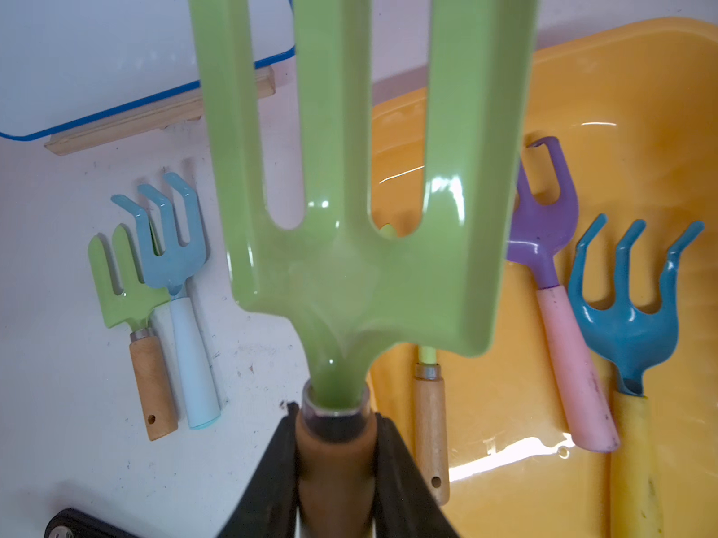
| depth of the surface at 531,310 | 24.4 centimetres |
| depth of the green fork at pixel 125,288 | 26.9 centimetres |
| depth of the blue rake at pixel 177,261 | 26.5 centimetres |
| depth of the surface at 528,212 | 23.4 centimetres |
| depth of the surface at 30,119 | 23.7 centimetres |
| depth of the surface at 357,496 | 7.4 centimetres |
